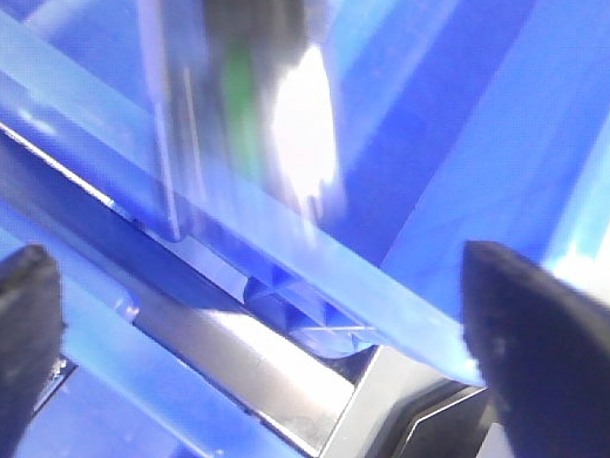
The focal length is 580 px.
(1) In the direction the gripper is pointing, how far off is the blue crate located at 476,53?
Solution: Approx. 0.298 metres.
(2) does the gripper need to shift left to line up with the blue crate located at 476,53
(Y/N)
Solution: N.
